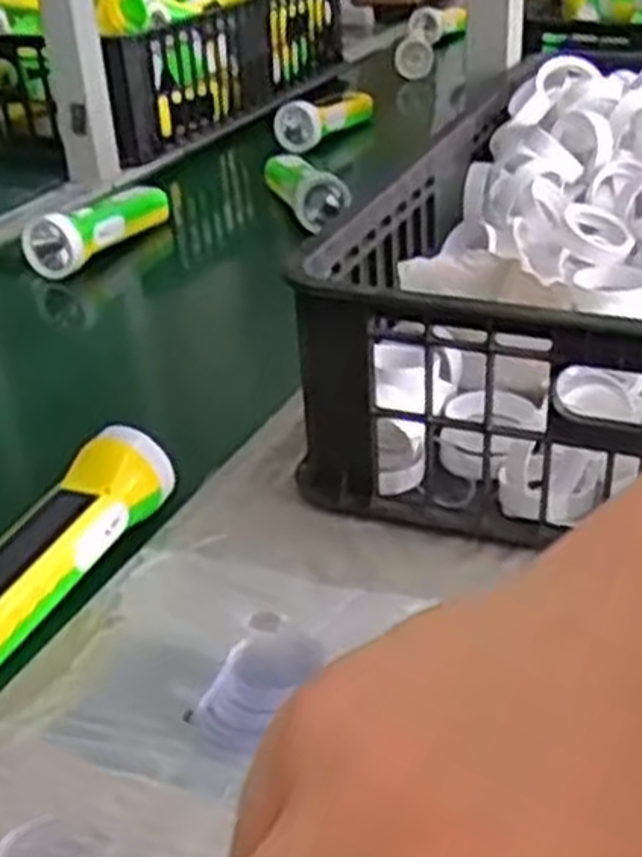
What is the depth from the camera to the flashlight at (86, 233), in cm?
97.8
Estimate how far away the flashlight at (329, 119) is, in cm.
128.6
